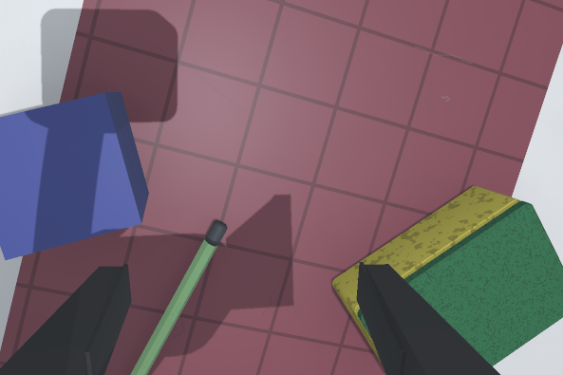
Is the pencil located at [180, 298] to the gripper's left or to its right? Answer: left
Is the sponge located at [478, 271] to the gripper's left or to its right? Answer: right
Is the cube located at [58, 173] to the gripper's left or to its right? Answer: left
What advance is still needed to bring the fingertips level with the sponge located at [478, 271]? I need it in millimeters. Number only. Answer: 65
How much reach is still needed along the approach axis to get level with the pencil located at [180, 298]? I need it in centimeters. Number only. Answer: 7.4
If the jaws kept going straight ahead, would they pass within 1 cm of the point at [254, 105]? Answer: No.
